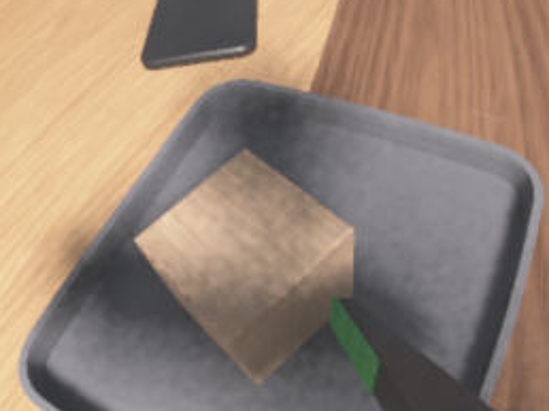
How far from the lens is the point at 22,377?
164 millimetres

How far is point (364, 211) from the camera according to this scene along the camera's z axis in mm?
204

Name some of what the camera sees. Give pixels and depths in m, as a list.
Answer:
- tray (313, 407): 0.162 m
- phone (205, 7): 0.305 m
- cube (254, 260): 0.143 m

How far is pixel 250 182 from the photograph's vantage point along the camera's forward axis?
15.9 cm

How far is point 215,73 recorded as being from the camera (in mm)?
276

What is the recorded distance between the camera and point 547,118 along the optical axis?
223 mm

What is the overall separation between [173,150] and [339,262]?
0.11m

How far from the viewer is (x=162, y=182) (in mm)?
224

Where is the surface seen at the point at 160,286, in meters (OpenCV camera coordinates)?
(-0.046, 0.033, 0.197)

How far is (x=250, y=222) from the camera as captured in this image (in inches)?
5.92

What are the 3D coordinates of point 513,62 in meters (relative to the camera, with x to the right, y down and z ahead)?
(0.134, -0.078, 0.247)

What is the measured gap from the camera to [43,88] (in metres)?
0.30
